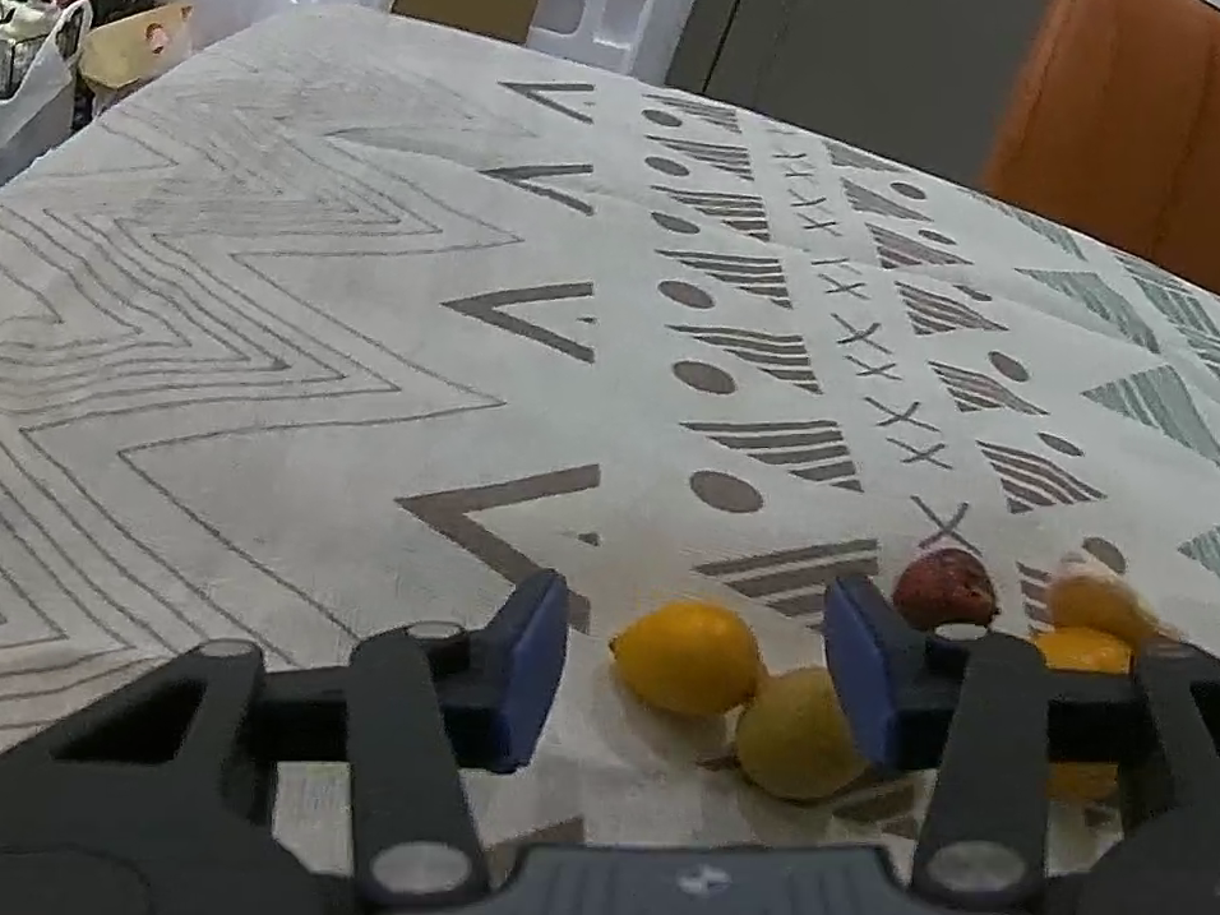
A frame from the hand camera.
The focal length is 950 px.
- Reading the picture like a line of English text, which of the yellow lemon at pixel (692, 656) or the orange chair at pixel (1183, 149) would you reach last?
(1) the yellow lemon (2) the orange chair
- (2) the orange chair
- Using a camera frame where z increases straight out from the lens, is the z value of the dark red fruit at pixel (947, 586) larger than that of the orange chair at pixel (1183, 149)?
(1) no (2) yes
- (1) no
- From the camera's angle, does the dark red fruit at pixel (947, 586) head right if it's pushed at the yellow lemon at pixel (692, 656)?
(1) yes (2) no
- (2) no
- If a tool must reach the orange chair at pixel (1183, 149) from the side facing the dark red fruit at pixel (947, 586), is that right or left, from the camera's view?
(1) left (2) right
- (1) left
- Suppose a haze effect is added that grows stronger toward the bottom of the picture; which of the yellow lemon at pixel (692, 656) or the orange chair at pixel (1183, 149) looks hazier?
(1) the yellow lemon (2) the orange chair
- (1) the yellow lemon
